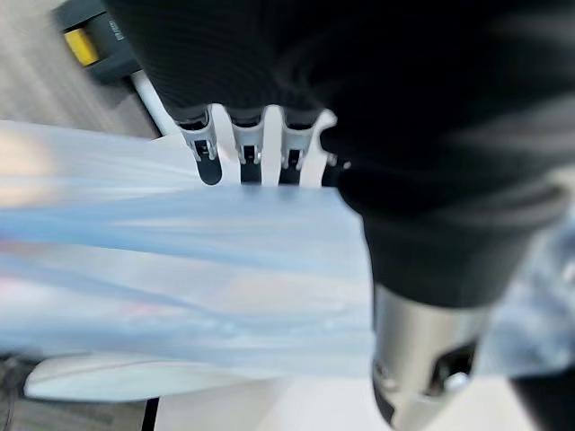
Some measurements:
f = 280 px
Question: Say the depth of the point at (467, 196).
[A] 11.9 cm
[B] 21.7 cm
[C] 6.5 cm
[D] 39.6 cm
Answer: C

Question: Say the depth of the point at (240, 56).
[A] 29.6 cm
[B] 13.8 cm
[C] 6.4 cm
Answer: C

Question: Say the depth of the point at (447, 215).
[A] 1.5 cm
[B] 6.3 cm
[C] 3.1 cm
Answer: B

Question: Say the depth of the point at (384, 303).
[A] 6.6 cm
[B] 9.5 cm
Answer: A

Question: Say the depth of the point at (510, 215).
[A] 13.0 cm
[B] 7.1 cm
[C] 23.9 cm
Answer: B

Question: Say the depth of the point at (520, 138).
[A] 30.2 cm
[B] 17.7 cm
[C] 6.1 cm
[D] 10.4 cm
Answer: C

